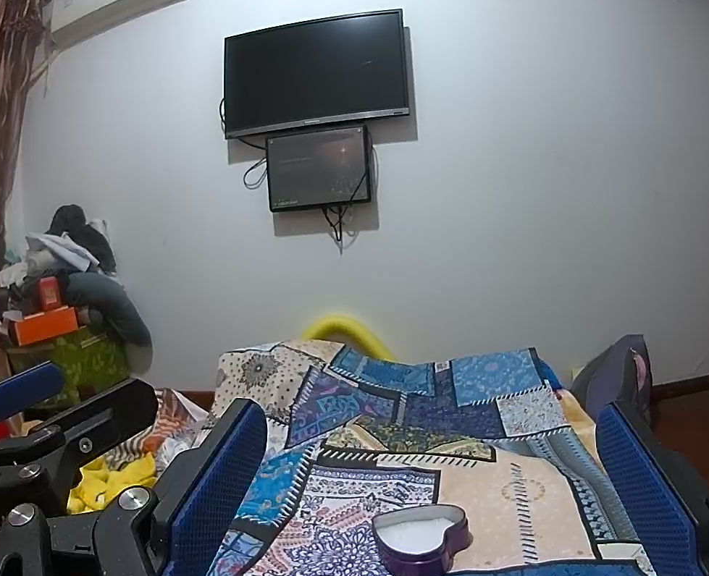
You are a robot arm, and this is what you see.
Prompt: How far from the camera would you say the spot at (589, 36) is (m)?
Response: About 1.43 meters.

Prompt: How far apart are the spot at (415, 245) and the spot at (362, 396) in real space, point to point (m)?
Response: About 0.87 meters.

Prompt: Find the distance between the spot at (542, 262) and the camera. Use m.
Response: About 1.62 meters.

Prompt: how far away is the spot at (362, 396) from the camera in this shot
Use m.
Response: About 0.94 meters.

